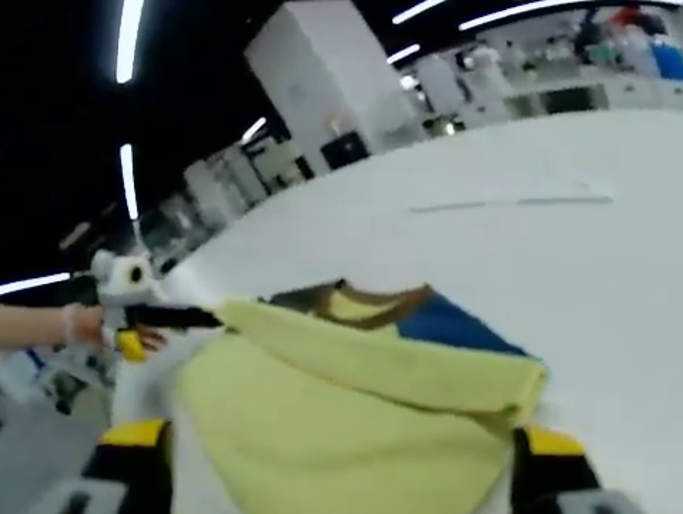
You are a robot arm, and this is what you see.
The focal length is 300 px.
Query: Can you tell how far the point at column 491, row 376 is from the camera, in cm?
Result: 13.5 centimeters
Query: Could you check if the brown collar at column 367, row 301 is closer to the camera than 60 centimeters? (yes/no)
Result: Yes
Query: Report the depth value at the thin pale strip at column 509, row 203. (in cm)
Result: 32.8 centimeters
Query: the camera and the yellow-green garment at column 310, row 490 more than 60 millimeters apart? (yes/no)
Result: Yes
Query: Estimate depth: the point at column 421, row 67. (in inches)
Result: 79.1 inches
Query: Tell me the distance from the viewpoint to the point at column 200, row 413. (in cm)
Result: 24.7 centimeters
